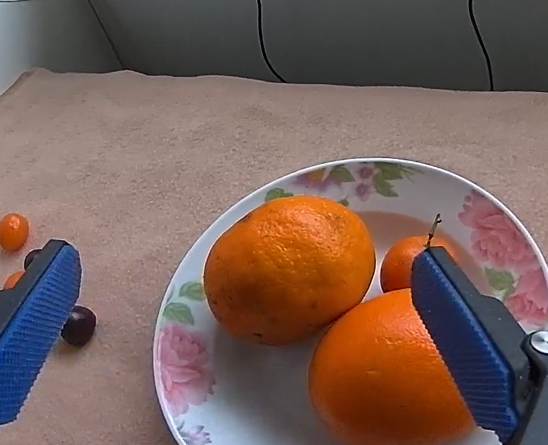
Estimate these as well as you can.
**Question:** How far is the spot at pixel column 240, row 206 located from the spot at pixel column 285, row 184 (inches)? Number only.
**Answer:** 1.0

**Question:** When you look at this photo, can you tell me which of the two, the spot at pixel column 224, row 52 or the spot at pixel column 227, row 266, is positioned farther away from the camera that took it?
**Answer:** spot at pixel column 224, row 52

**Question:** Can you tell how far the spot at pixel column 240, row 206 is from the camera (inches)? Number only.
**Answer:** 9.2

